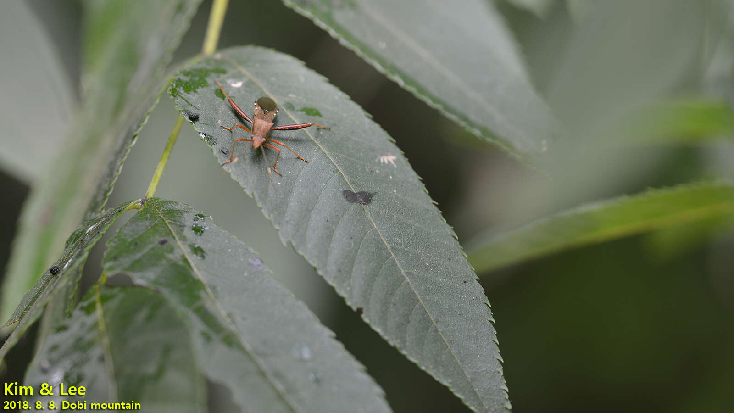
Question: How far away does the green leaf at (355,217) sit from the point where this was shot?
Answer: About 0.147 m.

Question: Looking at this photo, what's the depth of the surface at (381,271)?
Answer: About 0.142 m.

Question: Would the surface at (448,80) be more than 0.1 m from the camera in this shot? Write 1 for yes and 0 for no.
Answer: 1

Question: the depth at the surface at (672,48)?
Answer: About 0.156 m.

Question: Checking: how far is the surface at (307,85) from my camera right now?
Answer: About 0.171 m.

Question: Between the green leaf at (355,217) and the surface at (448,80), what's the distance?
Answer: About 0.072 m.

